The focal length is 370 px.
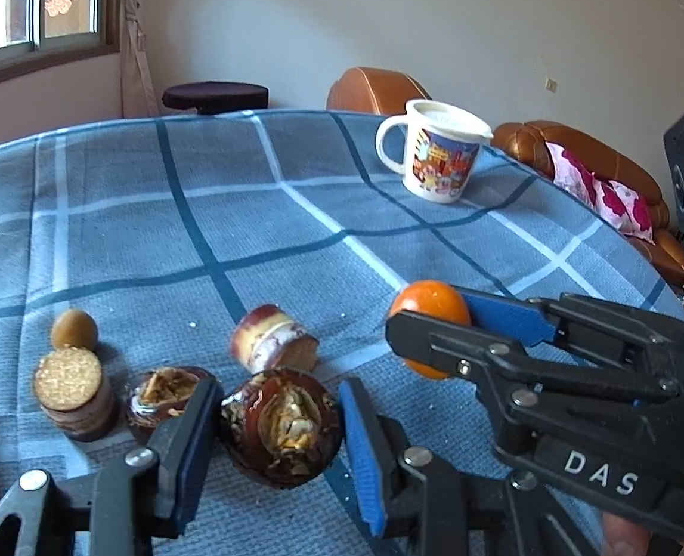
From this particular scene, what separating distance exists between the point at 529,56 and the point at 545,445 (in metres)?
2.919

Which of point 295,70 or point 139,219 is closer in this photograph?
point 139,219

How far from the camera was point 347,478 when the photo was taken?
0.137 m

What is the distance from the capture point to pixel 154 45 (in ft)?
6.010

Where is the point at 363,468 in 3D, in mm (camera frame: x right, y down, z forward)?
(7, 47, 83)

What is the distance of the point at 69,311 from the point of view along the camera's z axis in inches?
5.74

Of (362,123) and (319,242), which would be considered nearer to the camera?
(319,242)

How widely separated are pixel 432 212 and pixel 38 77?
1.705 metres

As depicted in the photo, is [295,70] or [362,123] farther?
[295,70]

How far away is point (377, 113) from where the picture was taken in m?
1.204

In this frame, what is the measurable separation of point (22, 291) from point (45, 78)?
164.9cm

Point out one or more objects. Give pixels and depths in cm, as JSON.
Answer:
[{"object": "dark brown mangosteen-like fruit", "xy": [281, 434], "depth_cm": 9.5}, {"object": "small round brown fruit", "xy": [74, 330], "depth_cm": 14.2}]

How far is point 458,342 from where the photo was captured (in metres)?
0.116

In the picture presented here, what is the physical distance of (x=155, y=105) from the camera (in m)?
1.936

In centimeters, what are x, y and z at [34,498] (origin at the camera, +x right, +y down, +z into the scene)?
(-6.2, 4.6, 4.5)

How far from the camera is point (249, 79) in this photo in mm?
2094

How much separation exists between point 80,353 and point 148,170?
0.220 meters

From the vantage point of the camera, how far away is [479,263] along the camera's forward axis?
1.021ft
